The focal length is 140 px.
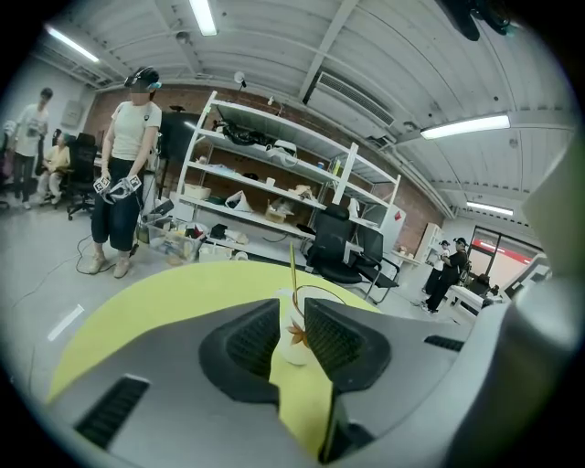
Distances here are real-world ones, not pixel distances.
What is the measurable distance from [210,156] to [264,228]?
1596 mm

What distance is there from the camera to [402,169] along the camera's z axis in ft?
8.406

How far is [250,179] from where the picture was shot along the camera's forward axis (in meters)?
1.646

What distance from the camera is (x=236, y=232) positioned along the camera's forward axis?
74.26 inches

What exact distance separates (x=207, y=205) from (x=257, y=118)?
1382mm

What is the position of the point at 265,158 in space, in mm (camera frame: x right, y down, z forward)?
(-396, -1169, 2037)

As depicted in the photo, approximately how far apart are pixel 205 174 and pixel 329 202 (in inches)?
91.16

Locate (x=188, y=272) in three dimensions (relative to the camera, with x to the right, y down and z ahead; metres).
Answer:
(-0.211, 0.084, 0.245)

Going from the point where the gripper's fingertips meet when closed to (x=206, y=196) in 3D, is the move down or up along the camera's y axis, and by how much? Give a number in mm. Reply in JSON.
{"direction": "up", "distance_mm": 567}

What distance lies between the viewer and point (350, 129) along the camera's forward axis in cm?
223.9

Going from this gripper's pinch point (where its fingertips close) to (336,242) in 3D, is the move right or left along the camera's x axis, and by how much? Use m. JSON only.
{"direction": "right", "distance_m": 0.602}

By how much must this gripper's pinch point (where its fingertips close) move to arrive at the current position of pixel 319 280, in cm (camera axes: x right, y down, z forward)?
(8.9, 10.8, 33.9)

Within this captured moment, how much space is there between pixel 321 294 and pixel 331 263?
1.478 meters

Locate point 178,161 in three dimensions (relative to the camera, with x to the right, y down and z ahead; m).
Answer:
(-1.680, -1.068, 1.623)

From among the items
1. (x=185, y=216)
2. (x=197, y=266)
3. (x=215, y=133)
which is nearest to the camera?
(x=197, y=266)

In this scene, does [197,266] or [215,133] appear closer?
[197,266]

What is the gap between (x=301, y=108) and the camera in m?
2.023

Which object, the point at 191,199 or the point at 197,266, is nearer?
the point at 197,266

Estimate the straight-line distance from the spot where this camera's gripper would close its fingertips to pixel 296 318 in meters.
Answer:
0.058

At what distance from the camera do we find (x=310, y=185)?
8.147 ft

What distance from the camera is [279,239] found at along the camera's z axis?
102.31 inches

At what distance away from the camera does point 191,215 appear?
218.9cm

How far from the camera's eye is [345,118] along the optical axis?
1.978 meters

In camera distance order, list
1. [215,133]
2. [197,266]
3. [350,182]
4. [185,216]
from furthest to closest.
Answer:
[350,182] → [185,216] → [215,133] → [197,266]

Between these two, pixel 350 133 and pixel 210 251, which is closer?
pixel 210 251

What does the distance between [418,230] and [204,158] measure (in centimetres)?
550.2

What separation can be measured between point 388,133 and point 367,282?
2977mm
